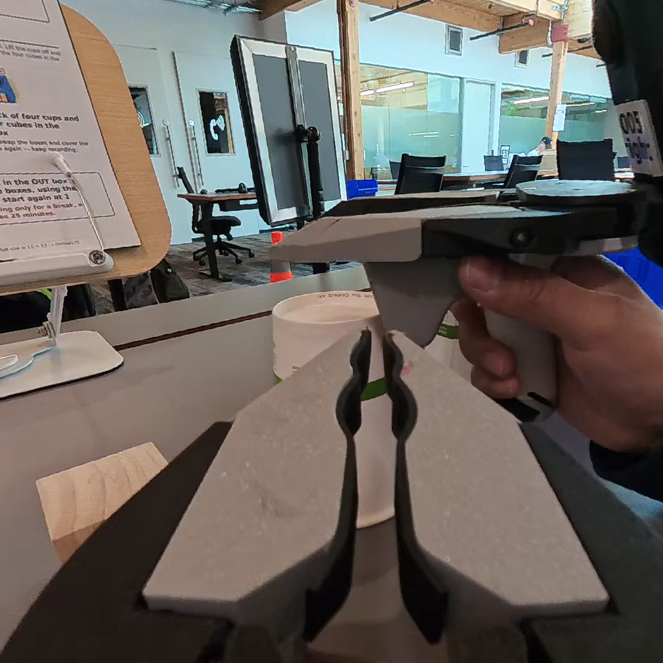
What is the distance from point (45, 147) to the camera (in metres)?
0.443

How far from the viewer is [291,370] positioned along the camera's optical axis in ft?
0.773

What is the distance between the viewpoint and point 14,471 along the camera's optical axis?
327 mm

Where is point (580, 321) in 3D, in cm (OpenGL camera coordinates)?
(10.7, 0.2, -19.3)

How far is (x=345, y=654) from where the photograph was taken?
0.176 meters

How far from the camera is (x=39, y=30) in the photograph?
1.505ft

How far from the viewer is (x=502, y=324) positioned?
8.84 inches

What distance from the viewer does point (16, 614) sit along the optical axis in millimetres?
214

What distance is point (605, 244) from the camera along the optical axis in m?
0.185

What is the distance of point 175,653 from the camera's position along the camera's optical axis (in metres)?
0.057
